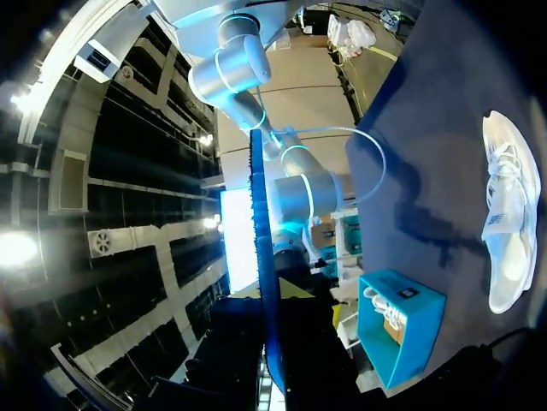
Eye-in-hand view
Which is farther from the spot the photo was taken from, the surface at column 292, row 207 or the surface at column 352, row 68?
The surface at column 352, row 68.
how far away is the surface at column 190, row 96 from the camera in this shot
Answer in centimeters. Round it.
534 cm.
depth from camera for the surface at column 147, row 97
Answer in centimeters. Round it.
354 cm.
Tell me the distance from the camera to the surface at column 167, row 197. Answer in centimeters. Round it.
473 cm.
